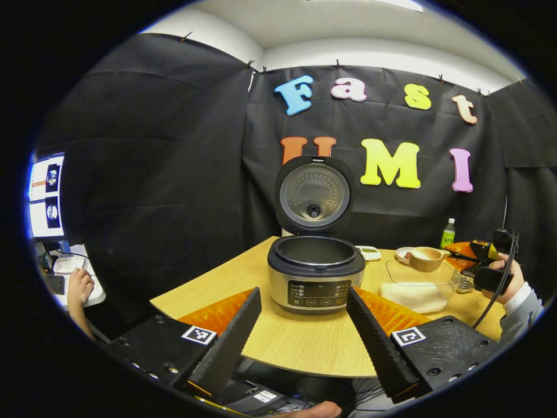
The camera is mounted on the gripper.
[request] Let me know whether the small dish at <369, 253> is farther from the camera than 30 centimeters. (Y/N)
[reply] Y
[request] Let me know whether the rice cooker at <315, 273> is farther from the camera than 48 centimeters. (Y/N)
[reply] N
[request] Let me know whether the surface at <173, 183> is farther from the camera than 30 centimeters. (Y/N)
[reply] Y
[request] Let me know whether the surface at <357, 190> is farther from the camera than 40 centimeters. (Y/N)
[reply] Y
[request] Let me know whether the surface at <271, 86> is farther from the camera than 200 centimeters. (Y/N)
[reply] N
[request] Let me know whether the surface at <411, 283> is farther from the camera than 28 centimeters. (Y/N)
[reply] Y
